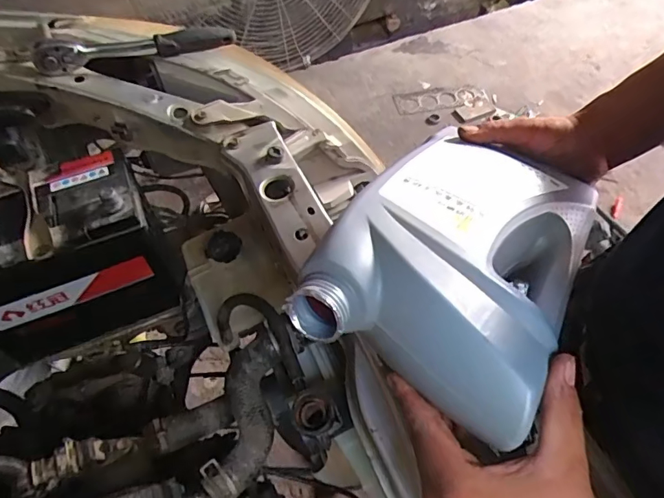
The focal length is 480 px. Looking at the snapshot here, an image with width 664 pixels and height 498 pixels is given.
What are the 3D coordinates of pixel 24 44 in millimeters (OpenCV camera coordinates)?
(-402, -268, 629)

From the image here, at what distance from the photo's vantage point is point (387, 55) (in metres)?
2.341

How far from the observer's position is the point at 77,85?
22.77 inches

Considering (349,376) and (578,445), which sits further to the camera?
(349,376)

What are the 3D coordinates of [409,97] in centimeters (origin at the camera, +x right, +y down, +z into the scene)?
(35.7, -69.4, 220.2)

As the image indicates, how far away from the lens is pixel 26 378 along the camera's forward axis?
606 millimetres

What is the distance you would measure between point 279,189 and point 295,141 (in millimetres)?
78

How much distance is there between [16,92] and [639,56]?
272.7 centimetres

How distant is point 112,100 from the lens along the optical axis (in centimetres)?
57.9

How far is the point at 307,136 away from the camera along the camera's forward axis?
63.6 cm

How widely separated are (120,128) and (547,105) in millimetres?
2001

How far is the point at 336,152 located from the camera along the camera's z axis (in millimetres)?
689

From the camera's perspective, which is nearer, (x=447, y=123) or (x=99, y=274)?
(x=99, y=274)

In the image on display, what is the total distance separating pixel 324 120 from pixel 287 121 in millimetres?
62

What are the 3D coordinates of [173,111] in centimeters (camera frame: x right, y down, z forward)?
(-19.3, -16.7, 58.3)

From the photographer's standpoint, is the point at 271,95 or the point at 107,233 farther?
the point at 271,95

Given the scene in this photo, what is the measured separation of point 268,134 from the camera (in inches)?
23.09

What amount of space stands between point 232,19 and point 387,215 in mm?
1342

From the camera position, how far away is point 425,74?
2.295m

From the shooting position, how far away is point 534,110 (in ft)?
6.906

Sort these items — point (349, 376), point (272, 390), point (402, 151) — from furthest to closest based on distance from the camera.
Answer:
point (402, 151) → point (272, 390) → point (349, 376)

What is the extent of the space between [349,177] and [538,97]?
1.807m

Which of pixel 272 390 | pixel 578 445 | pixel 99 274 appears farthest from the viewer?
pixel 272 390
